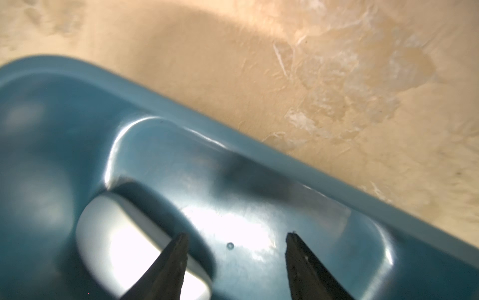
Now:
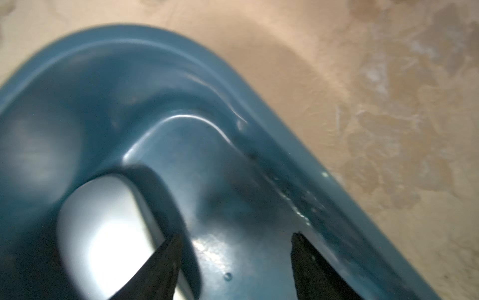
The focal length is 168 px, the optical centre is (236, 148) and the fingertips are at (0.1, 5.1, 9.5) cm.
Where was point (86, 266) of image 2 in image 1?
[108, 270]
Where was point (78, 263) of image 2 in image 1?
[102, 270]
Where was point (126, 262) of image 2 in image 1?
[137, 260]
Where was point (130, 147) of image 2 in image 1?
[106, 166]
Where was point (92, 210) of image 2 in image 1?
[98, 228]
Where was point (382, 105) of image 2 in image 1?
[322, 21]
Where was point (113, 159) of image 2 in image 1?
[97, 181]
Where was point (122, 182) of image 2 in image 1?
[112, 199]
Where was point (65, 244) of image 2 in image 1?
[88, 258]
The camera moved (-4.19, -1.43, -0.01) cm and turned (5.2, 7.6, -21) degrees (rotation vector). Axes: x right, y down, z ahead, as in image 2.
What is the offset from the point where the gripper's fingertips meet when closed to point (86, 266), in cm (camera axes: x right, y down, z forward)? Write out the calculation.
Match in image 1: (108, 270)
Lens distortion: small
Corrected for the turn = (108, 270) rotated by (-5.2, -7.6, 21) degrees = (10, 243)
Shift in x = 10 - 86 = -76 px
Pixels from centre = 10 - 236 = -226 px
Depth = (focal length · move right - pixels from centre · move ahead) / shift = (168 · (-4.19) - (-226) · (-0.01)) / (-76) = (-703.92 - 2.26) / (-76) = -706.18 / (-76) = 9.3 cm
Right of the camera ≈ -8.3 cm
Down from the camera ≈ 6.1 cm
From the fingertips = (right, down, depth) - fingertips = (-8.3, 6.1, 9.3) - (0.1, 5.1, 9.5) = (-8.4, 1.0, -0.2) cm
If I closed now, would that point be between the fingertips? no
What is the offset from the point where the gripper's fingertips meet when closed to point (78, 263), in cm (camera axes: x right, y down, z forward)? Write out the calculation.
Match in image 1: (102, 270)
Lens distortion: small
Corrected for the turn = (102, 270) rotated by (-5.2, -7.6, 21) degrees = (2, 241)
Shift in x = 2 - 78 = -76 px
Pixels from centre = 2 - 236 = -234 px
Depth = (focal length · move right - pixels from centre · move ahead) / shift = (168 · (-4.19) - (-234) · (-0.01)) / (-76) = (-703.92 - 2.34) / (-76) = -706.26 / (-76) = 9.3 cm
Right of the camera ≈ -8.8 cm
Down from the camera ≈ 5.9 cm
From the fingertips = (right, down, depth) - fingertips = (-8.8, 5.9, 9.3) - (0.1, 5.1, 9.5) = (-8.9, 0.8, -0.2) cm
If I closed now, would that point be between the fingertips? no
